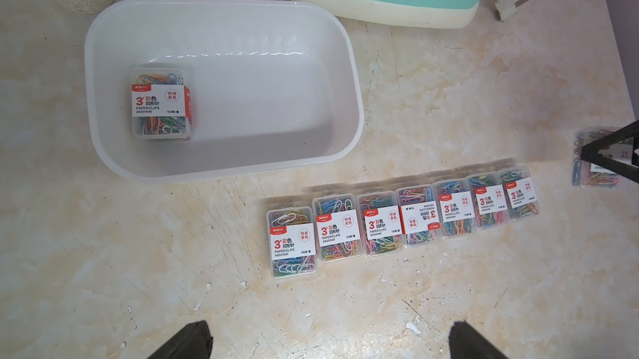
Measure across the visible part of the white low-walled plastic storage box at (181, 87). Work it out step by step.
Real size: about 24.5 cm
Edge pixels: (86, 94), (357, 76)
Size in pixels = sqrt((357 - 86)^2 + (94 - 76)^2) = 272 px
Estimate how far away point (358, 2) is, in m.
0.322
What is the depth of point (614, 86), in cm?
44.4
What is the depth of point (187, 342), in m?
0.086
